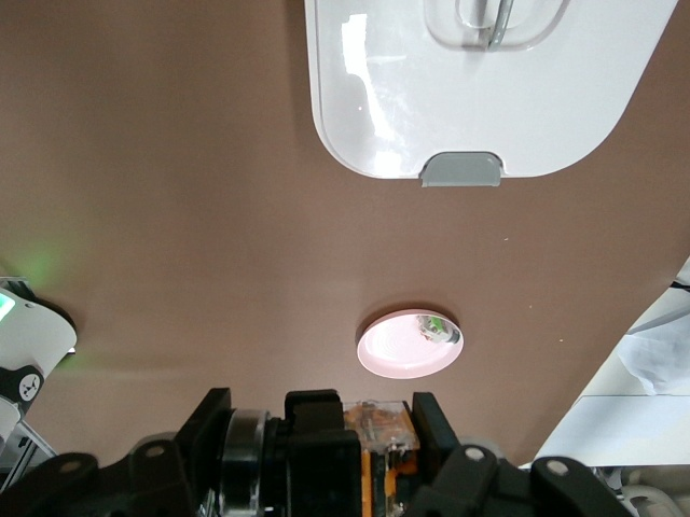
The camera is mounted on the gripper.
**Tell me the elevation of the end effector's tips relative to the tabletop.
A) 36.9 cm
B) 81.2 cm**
A

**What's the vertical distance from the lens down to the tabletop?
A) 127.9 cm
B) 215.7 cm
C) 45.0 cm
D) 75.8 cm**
C

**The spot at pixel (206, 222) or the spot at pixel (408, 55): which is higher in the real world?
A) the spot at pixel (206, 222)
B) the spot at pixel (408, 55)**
B

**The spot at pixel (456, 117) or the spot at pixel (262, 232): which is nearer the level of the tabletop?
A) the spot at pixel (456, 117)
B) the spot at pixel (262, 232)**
B

